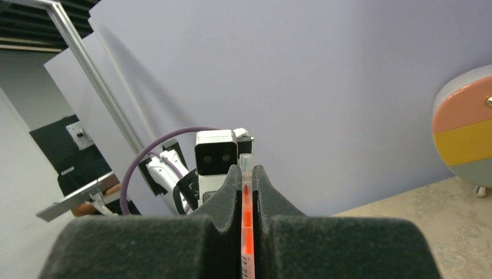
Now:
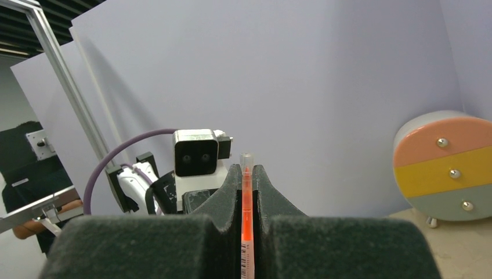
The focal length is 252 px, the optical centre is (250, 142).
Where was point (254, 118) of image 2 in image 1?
[277, 92]
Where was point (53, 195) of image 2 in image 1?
[97, 180]
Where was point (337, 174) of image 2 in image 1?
[369, 145]
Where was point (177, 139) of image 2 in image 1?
moved
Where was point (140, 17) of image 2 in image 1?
out of view
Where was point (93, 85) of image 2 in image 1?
[117, 74]
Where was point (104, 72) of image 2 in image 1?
[125, 61]
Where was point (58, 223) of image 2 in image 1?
[105, 205]
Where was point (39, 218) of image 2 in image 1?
[88, 201]
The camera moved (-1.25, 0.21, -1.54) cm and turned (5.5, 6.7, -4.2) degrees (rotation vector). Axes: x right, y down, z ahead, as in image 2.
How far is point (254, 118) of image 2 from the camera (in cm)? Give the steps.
In image 1: (277, 92)
Lens distortion: small
Without the rotation = (277, 92) rotated by (-5.5, -6.7, 4.2) degrees = (250, 118)
Shift in x = 250 − 254 = -4 px, too small to triangulate
Depth ≈ 78.5 cm
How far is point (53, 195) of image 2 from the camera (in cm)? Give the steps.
In image 1: (97, 180)
Lens distortion: small
Without the rotation = (97, 180) rotated by (-5.5, -6.7, 4.2) degrees = (46, 196)
Shift in x = 46 − 53 = -7 px, too small to triangulate
Depth ≈ 108.8 cm
